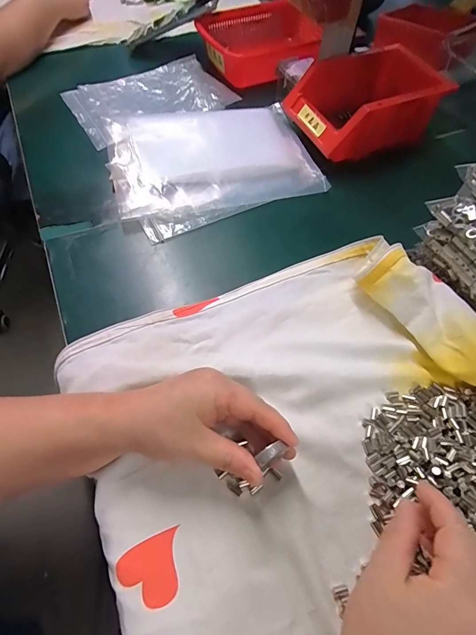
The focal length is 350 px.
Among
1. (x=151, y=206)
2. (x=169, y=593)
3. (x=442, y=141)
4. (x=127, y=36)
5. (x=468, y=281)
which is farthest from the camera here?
(x=127, y=36)

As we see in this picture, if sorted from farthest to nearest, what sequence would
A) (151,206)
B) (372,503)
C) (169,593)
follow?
(151,206), (372,503), (169,593)

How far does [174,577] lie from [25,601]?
0.690 ft

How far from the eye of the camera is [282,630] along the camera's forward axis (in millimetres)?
235

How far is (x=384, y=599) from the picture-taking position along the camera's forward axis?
19.1 centimetres

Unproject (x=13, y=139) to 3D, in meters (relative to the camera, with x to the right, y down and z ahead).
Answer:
(-0.524, -0.417, 0.814)

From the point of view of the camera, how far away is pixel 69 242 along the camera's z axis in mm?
386

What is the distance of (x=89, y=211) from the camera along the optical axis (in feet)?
1.371

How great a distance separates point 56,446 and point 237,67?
1.940 ft

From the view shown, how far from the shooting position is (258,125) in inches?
19.78

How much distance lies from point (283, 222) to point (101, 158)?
10.69 inches

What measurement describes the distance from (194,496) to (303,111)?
475mm

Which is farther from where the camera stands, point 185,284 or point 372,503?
point 185,284

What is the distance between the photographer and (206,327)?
335 millimetres

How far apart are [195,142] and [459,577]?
493 mm

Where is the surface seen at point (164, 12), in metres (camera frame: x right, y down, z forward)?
(-0.146, -0.602, 0.687)

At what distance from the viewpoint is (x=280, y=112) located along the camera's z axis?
1.695 ft

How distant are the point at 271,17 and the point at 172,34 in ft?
0.629

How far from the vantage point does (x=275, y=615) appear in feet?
0.783

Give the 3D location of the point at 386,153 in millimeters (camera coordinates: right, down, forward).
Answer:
(207, -228, 484)

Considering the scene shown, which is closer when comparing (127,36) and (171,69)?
(171,69)

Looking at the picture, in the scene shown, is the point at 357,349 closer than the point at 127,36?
Yes

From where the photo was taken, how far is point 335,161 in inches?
18.05
